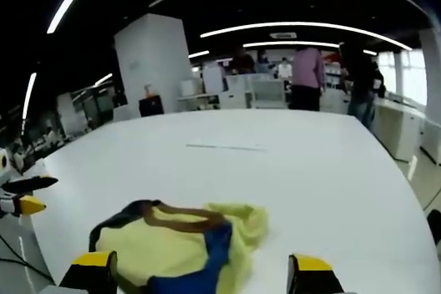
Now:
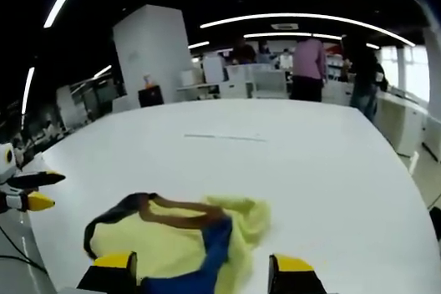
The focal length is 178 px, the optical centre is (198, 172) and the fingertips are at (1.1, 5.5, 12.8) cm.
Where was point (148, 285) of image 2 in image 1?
[155, 283]
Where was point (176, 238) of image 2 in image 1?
[180, 241]
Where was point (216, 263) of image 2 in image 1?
[218, 264]
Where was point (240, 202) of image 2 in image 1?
[240, 208]
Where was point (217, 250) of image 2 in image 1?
[218, 252]
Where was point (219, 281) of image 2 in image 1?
[220, 281]
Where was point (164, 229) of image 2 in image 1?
[169, 233]
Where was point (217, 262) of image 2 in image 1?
[218, 263]
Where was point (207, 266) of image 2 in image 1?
[209, 267]
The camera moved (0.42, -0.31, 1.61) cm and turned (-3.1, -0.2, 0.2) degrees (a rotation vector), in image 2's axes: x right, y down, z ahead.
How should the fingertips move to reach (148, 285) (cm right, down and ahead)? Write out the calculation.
In image 1: (155, 283)
Lens distortion: large, but it mostly cancels out here
With the camera's turn undone = (155, 283) rotated by (3.1, 0.2, -0.2) degrees = (157, 270)
Parallax in y = 270 - 285 = -15 px
Pixels from centre = 270 - 172 = 98 px
Depth = (focal length * move down - pixels from centre * move ahead) / parallax = (178 * (-0.31) - 98 * 1.61) / (-15) = (-55.18 - 157.78) / (-15) = -212.96 / (-15) = 14.2 cm
Right of the camera ≈ -4.9 cm
Down from the camera ≈ 10.9 cm
Offset = (right, down, depth) - fingertips = (-4.9, 10.9, 14.2) - (1.1, 5.5, 12.8) = (-6.0, 5.4, 1.4) cm
Is that point where the fingertips would close? no
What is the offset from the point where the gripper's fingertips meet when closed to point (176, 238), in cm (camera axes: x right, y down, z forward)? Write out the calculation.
In image 1: (180, 241)
Lens distortion: small
With the camera's turn undone = (180, 241) rotated by (3.1, 0.2, -0.2) degrees = (181, 230)
Parallax in y = 230 - 238 = -8 px, too small to triangulate
Estimated depth ≈ 21.1 cm
Right of the camera ≈ -2.7 cm
Down from the camera ≈ 8.3 cm
Offset = (right, down, depth) - fingertips = (-2.7, 8.3, 21.1) - (1.1, 5.5, 12.8) = (-3.8, 2.8, 8.3) cm
Is that point where the fingertips would close? no
